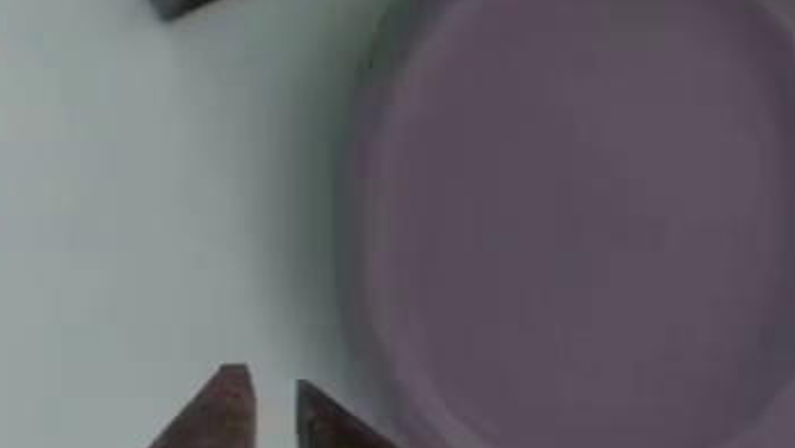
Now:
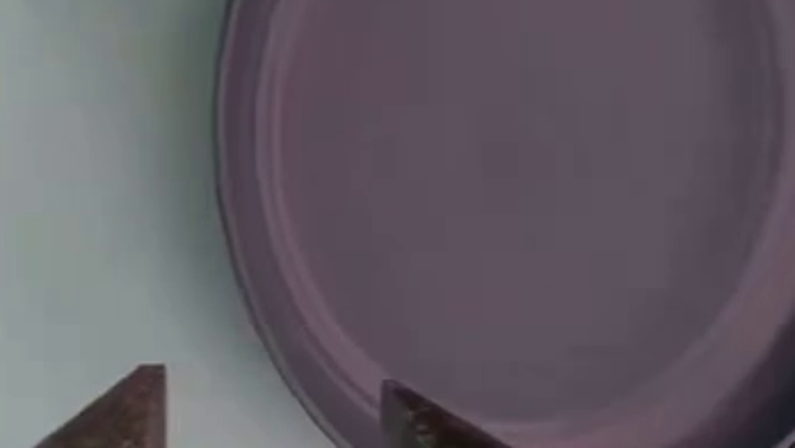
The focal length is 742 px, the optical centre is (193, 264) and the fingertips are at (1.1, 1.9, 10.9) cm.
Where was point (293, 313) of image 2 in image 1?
[383, 354]
